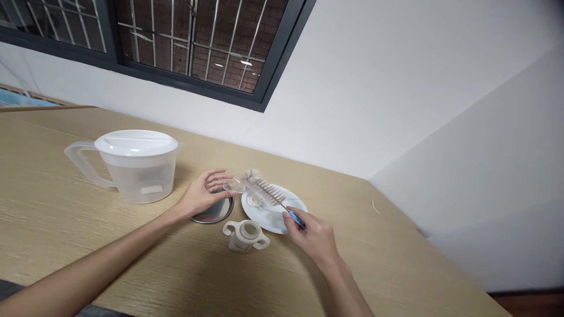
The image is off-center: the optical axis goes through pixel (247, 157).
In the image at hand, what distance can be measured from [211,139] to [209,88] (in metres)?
0.352

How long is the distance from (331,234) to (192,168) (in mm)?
511

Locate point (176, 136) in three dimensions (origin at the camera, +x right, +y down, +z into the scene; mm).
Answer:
(-403, -160, 780)

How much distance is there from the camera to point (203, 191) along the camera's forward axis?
0.280m

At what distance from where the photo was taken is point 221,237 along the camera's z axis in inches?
12.56

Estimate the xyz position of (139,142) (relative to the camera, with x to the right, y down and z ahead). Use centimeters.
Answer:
(-21.5, -4.1, 27.4)

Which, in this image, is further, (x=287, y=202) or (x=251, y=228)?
(x=287, y=202)

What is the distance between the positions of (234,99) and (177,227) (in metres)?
0.750

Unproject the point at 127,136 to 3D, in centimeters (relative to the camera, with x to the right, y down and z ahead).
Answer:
(-24.0, -5.6, 27.4)

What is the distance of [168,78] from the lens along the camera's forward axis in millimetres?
698

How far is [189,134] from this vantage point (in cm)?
84.5

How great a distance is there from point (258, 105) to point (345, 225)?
78.6cm

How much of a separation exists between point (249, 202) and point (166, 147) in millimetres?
293

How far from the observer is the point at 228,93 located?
0.712 m

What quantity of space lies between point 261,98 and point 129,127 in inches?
32.42

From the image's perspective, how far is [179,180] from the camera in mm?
469

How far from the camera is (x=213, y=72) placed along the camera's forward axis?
1491 millimetres

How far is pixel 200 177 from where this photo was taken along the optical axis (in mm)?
293

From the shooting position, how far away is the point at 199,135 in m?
0.858
